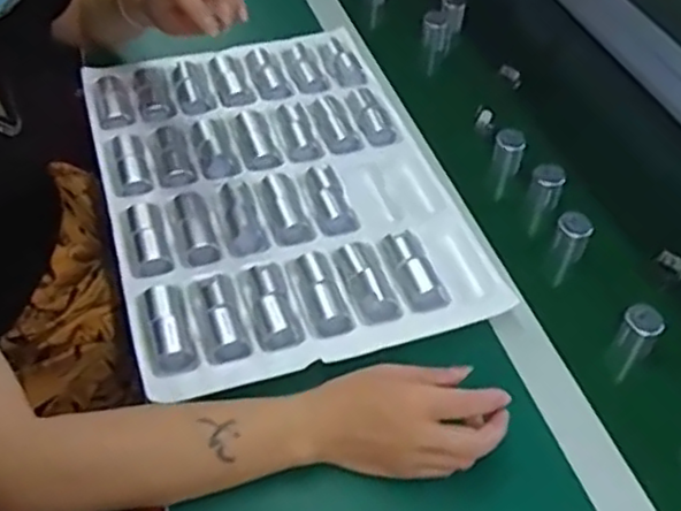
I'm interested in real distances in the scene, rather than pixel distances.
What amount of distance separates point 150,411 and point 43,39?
428 millimetres

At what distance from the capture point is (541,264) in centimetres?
76.0

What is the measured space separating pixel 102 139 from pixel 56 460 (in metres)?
0.376

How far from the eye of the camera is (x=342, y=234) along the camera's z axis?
71.4 centimetres

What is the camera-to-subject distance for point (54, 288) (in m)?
0.795

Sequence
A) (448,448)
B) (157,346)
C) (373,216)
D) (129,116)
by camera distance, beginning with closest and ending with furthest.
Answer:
1. (448,448)
2. (157,346)
3. (373,216)
4. (129,116)

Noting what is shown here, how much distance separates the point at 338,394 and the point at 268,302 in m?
0.120

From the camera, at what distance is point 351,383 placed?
22.49 inches

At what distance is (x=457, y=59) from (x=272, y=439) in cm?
66.4

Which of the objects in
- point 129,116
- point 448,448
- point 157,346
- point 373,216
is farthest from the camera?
point 129,116

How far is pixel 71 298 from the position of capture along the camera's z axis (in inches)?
31.45

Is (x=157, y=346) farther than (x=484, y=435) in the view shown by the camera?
Yes

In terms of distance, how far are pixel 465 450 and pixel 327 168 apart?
33.0 centimetres

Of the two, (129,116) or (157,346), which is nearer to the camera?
(157,346)

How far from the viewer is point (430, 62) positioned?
0.978 m

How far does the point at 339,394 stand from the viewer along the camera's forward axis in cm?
56.2

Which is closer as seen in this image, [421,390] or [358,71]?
[421,390]

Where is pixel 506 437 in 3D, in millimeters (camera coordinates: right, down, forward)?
(124, 136, 580)

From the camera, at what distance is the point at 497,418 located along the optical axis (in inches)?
22.37

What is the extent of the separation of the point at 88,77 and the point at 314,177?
1.006ft

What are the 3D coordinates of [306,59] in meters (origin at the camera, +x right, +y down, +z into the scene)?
(-0.039, -0.224, 0.889)

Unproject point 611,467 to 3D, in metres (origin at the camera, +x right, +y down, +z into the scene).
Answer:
(0.206, 0.161, 0.594)

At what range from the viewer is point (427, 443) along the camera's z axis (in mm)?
544
